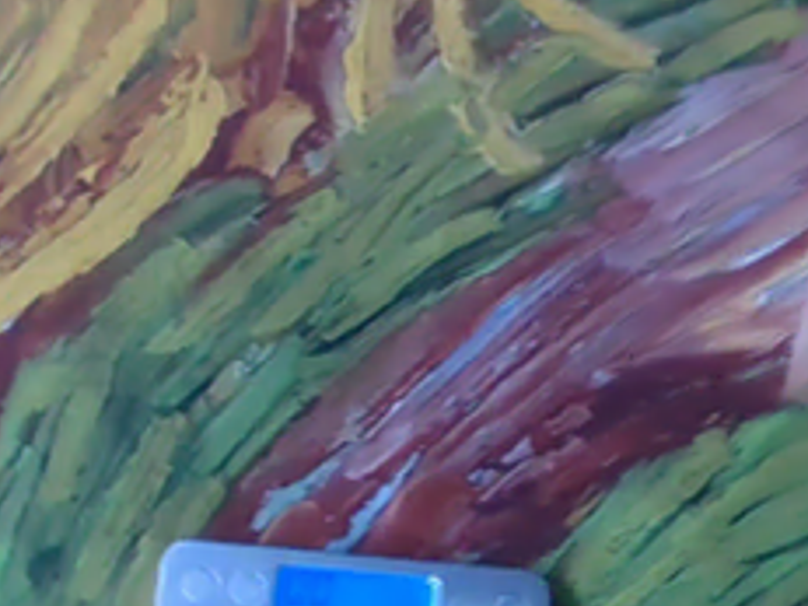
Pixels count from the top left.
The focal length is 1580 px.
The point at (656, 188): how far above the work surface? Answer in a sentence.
The point at (656, 188) is 0.0 inches above the work surface.
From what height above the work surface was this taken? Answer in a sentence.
The lens's height over the work surface is 17.2 inches.
